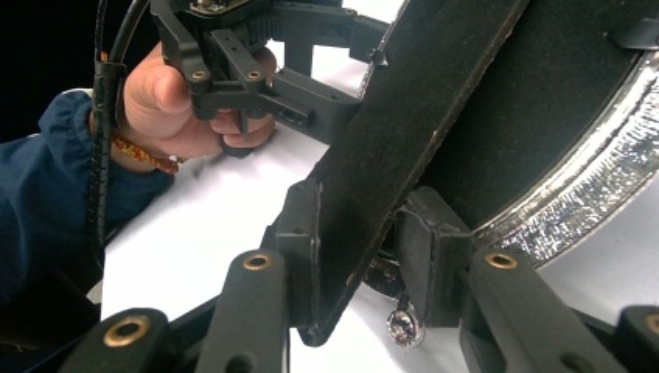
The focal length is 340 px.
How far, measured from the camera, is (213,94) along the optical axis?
6.63 inches

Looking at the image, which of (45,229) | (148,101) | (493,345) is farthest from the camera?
(45,229)

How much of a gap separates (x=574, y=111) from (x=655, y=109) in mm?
13

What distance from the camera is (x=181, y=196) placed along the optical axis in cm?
27.6

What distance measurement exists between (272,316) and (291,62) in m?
0.19

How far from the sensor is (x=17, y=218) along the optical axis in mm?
273

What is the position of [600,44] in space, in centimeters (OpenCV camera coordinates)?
(6.0, -3.1, 7.4)

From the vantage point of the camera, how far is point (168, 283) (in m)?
0.21

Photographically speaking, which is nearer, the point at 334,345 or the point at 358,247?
the point at 358,247

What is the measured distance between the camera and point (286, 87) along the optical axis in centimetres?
15.4

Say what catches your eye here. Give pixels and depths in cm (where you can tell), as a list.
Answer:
- flat black stand strut (404, 132): 9.3 cm
- small clear gem (404, 327)

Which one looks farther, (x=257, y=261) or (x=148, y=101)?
(x=148, y=101)

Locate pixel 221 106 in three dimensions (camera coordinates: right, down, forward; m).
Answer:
(-0.055, -0.041, 0.171)

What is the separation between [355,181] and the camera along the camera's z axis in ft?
0.33

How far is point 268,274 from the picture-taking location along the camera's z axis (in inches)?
2.53

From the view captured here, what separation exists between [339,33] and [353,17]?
1.2 cm

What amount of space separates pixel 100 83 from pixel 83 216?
0.421ft

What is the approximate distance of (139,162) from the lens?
0.27m
